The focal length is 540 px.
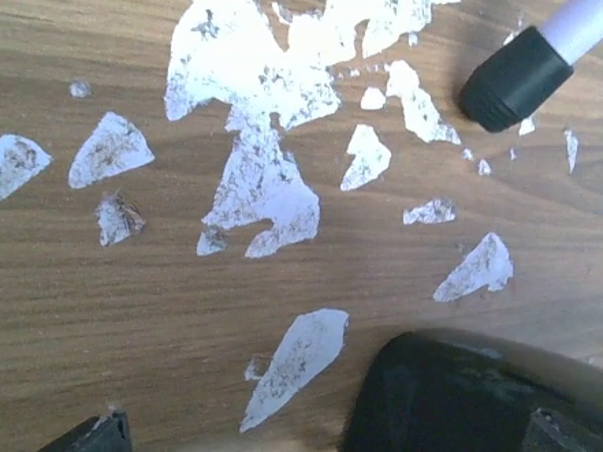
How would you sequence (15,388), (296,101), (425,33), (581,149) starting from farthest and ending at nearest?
(581,149)
(425,33)
(296,101)
(15,388)

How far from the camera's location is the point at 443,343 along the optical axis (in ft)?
0.429

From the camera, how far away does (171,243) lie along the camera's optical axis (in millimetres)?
114

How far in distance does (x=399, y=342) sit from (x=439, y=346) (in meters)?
0.013

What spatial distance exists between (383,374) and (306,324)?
0.079ft

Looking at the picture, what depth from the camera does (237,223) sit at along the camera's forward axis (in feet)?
0.399

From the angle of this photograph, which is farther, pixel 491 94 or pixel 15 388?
pixel 491 94

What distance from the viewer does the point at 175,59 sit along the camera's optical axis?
0.378 feet

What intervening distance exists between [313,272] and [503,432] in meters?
0.055

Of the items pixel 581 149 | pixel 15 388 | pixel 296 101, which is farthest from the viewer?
pixel 581 149

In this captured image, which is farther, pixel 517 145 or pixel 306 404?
pixel 517 145

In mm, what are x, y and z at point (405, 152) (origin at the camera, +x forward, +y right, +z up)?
(146, 28, 20)

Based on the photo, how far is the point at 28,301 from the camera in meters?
0.101

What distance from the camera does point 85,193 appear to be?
0.106m

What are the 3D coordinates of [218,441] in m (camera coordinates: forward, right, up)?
(0.118, -0.019, -0.049)

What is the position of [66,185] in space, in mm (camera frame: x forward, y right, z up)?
(104, -45, 8)

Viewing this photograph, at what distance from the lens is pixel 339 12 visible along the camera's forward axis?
0.445 feet

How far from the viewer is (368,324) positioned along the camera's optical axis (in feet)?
0.456

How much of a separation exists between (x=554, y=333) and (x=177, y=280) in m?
0.131

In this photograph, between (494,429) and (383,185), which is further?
(383,185)

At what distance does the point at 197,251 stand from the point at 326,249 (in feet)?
0.108

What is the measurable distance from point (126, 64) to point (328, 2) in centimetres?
5.3

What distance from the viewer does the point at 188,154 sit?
116mm
